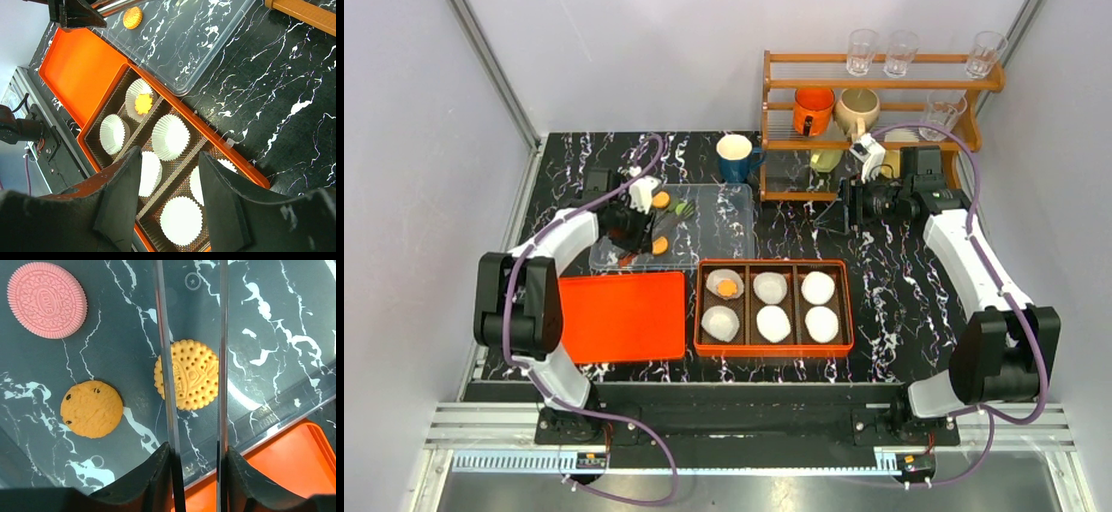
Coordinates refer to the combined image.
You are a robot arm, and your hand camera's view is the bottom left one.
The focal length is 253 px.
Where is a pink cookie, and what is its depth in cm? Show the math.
Location: (46, 300)
Endpoints: (22, 324), (71, 275)
Size in the image = √((71 - 22)² + (324 - 275)²) = 69 px
True size ≈ 4.5 cm
Depth = focal length × true size / size in the image = 253 × 4.5 / 69 = 16.5 cm
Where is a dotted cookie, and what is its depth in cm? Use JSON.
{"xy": [187, 373], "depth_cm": 17.2}
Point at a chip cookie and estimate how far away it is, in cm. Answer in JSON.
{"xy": [92, 408], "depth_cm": 17.7}
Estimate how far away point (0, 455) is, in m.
0.18
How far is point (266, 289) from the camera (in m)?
0.18
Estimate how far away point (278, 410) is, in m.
0.20
